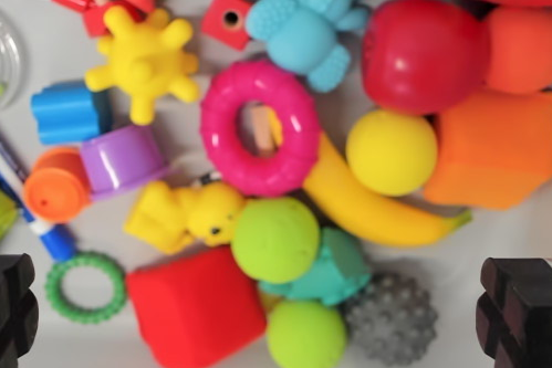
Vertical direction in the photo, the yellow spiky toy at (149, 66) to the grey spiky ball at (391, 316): down.
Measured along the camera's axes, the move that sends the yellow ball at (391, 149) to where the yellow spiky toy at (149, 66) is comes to 0.152 metres left, 0.052 metres up and 0.026 metres back.
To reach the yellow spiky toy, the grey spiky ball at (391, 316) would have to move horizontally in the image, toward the left.
